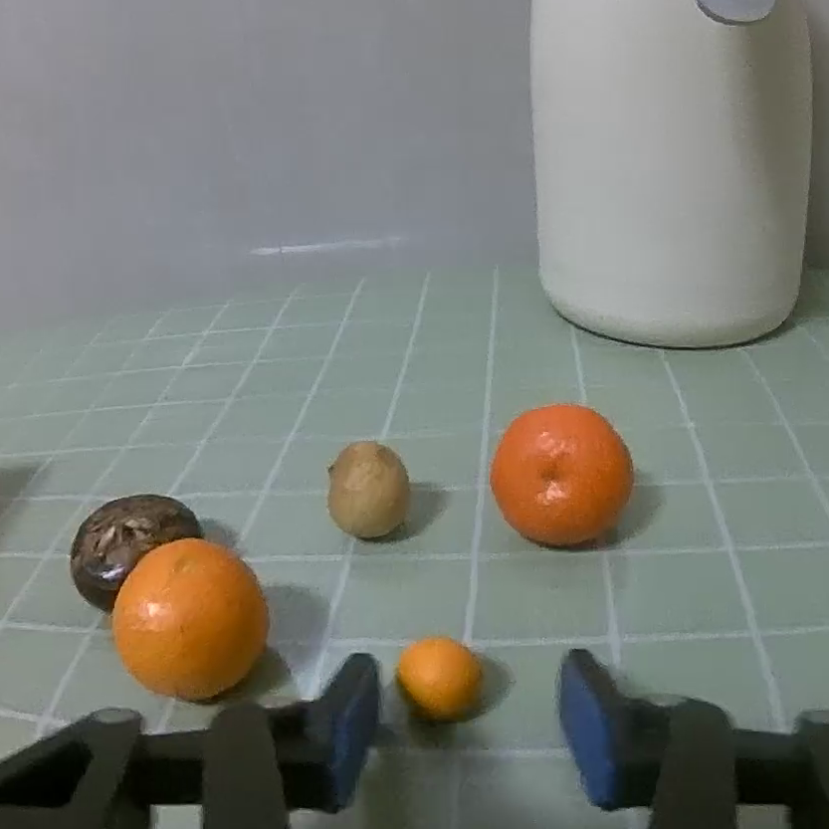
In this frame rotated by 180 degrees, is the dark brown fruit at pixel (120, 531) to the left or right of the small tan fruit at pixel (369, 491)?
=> Right.
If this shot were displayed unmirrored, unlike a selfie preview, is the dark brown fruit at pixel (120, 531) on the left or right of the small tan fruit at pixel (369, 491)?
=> Left.
